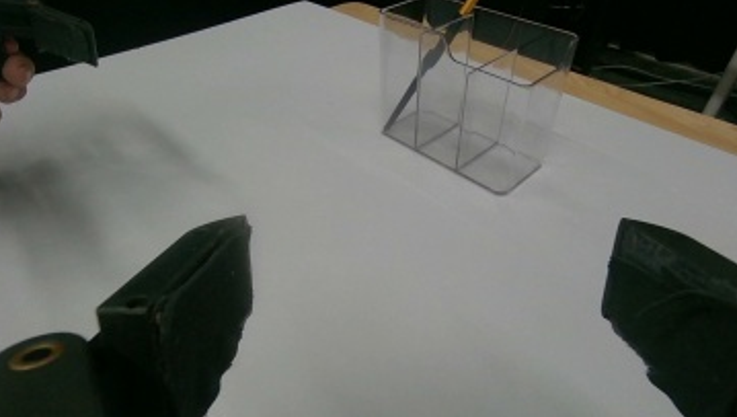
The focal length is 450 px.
Prompt: From where the camera sits, does point (378, 395) lie nearer than point (428, 204)?
Response: Yes.

Prompt: the depth at point (612, 130)? [meters] Digits only.
Response: 0.387

Prompt: Please tell me the depth of point (553, 91) as seen from the camera. [meters] Digits only.
Response: 0.288

Prompt: Estimate depth: point (21, 311). [meters] Digits only.
Response: 0.257

Prompt: how far is point (510, 169) from point (553, 91) in real life
[meters] Digits only.
Response: 0.057

Prompt: In this picture, how far from the camera is point (428, 198)? [meters] Digits only.
Response: 0.323

Prompt: For this image, determine the depth of point (510, 169). [meters] Digits only.
Response: 0.306

